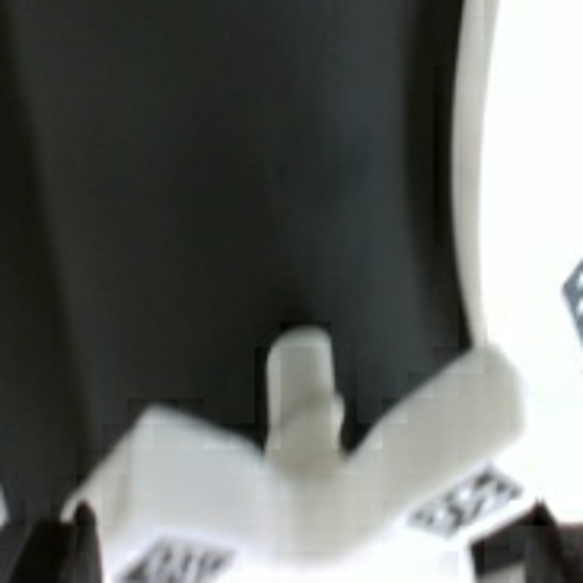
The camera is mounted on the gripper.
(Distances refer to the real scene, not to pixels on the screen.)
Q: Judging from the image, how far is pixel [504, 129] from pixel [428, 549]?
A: 6.8 centimetres
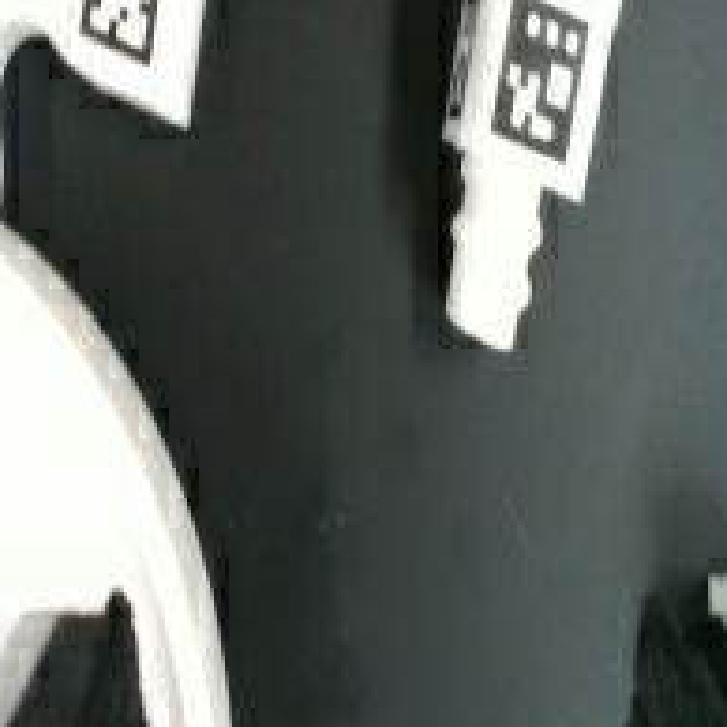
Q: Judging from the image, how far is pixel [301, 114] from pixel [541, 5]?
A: 7.1 centimetres
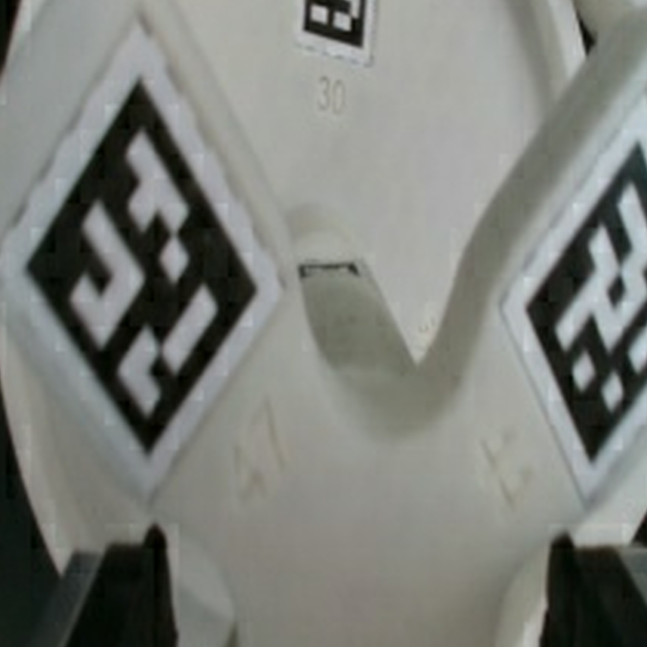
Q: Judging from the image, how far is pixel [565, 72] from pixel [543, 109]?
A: 1.2 centimetres
